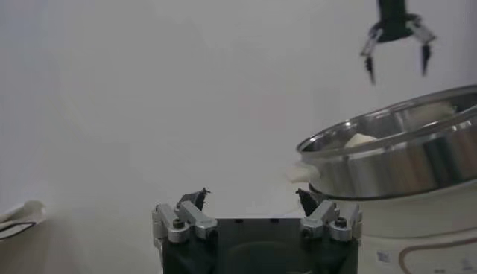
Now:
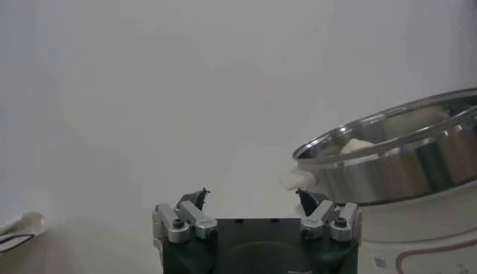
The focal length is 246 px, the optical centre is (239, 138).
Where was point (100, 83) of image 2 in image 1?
[102, 72]
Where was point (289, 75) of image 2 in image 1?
[293, 69]
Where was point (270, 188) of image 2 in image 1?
[271, 182]
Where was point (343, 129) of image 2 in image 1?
[348, 124]
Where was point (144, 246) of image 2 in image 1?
[144, 236]
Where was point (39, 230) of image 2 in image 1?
[40, 218]
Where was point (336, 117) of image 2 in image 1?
[339, 112]
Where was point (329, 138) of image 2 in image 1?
[333, 133]
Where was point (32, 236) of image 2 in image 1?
[33, 224]
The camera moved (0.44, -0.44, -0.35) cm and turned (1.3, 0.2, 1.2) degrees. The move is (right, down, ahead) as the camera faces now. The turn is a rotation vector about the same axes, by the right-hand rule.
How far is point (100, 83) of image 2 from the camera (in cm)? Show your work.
Match in image 1: (102, 72)
Lens distortion: small
Without the rotation = (102, 72) rotated by (-1.3, -0.2, -1.2) degrees = (100, 81)
Shift in y = 81 - 83 = -2 px, too small to triangulate
Estimated depth ~ 64.8 cm
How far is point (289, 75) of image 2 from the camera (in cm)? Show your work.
Match in image 1: (293, 69)
Lens distortion: small
Without the rotation = (293, 69) rotated by (-1.3, -0.2, -1.2) degrees = (290, 74)
Shift in x = 290 - 289 = 1 px, too small to triangulate
Estimated depth ~ 72.0 cm
